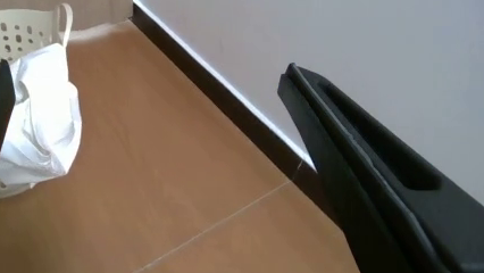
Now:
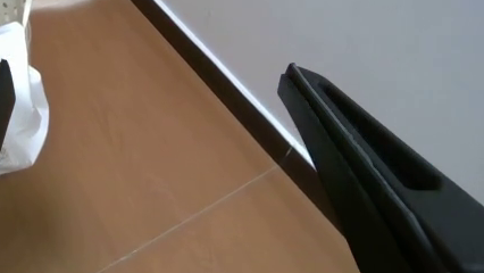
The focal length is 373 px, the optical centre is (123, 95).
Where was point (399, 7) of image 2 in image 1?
[386, 26]
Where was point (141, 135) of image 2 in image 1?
[160, 153]
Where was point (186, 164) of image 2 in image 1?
[204, 179]
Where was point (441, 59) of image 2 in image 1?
[425, 68]
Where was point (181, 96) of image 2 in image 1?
[195, 118]
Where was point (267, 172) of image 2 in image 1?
[279, 186]
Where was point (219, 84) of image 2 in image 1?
[231, 107]
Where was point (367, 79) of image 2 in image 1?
[365, 90]
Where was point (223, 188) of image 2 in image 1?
[239, 200]
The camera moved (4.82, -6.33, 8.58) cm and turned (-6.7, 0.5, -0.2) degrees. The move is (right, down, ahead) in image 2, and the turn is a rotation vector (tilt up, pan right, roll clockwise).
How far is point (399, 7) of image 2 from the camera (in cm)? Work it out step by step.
Match in image 1: (386, 26)
Lens distortion: small
With the camera's turn undone = (386, 26) rotated by (6.7, -0.5, 0.2) degrees = (389, -19)
Disparity in y = -19 - 7 = -26 px
Pixels from centre = -19 - 95 = -114 px
Depth = (focal length · move down - pixels from centre · move ahead) / disparity = (373 · (-6.33) - (-114) · 8.58) / (-26) = (-2361.09 - (-978.12)) / (-26) = -1382.97 / (-26) = 53.2 cm
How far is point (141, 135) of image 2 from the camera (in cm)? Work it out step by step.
Match in image 1: (160, 153)
Lens distortion: small
With the camera's turn undone = (160, 153) rotated by (6.7, -0.5, 0.2) degrees = (156, 109)
Disparity in y = 109 - 135 = -26 px
Pixels from centre = 109 - 95 = 14 px
Depth = (focal length · move down - pixels from centre · move ahead) / disparity = (373 · (-6.33) - 14 · 8.58) / (-26) = (-2361.09 - 120.12) / (-26) = -2481.21 / (-26) = 95.4 cm
